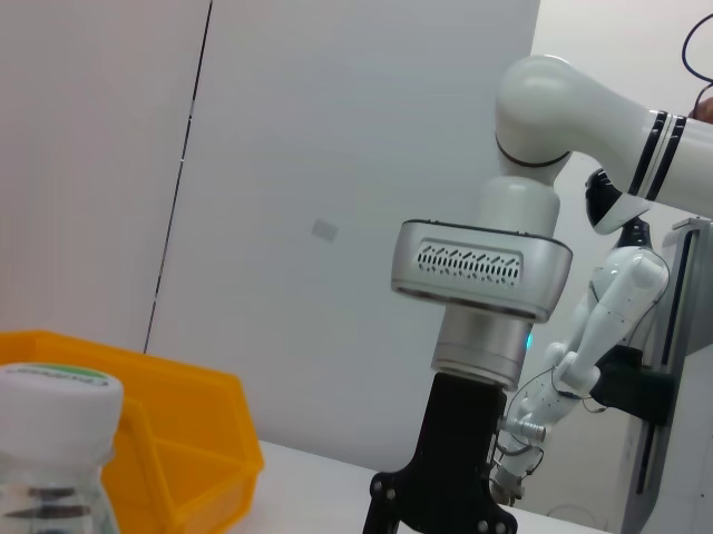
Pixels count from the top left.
which is nearer, point (133, 264) or the bottle cap at pixel (56, 389)
The bottle cap at pixel (56, 389).
Is the gap between the camera and point (477, 136) smaller than 20 inches?
No.
Depth reading at point (711, 307)?
Approx. 70.3 inches.
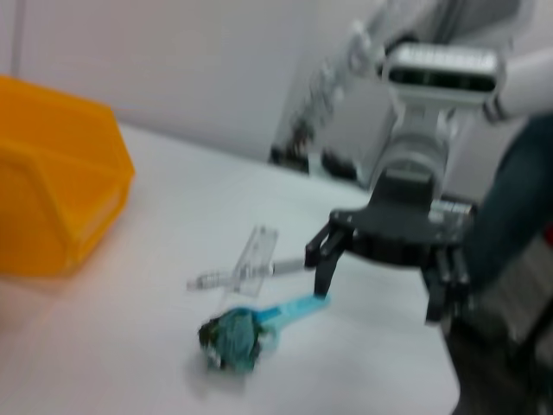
which is nearer, the slim pen at pixel (216, 278) or point (480, 379)
The slim pen at pixel (216, 278).
Is the gap between the camera and point (17, 206) smaller than 37 inches?
Yes.
Depth reading at point (305, 73)?
Approx. 95.7 inches.
